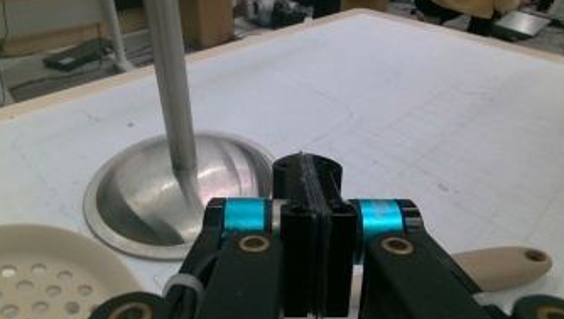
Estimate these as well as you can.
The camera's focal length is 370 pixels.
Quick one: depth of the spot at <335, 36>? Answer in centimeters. 58.6 centimeters
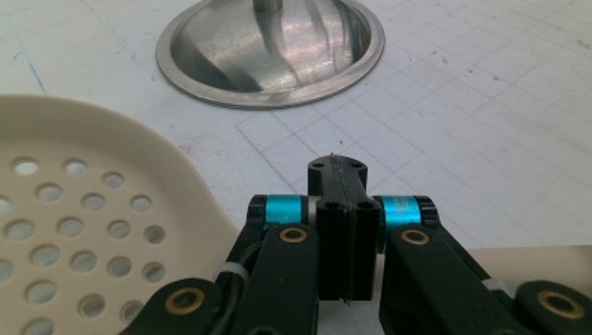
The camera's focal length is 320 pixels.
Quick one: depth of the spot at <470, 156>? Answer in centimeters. 14.8 centimeters
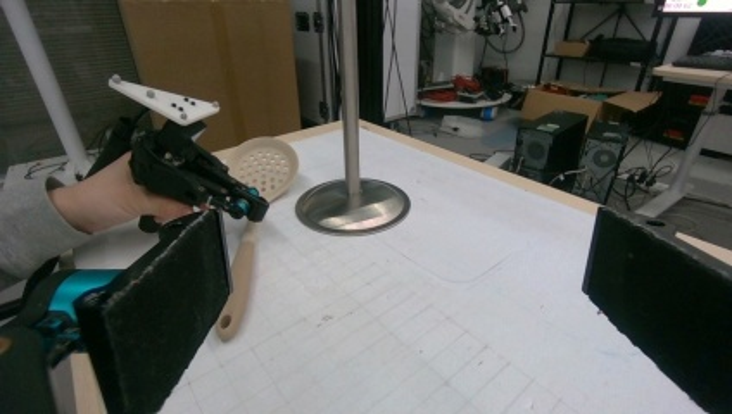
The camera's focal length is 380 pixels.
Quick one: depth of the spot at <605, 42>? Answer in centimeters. 279.8 centimeters
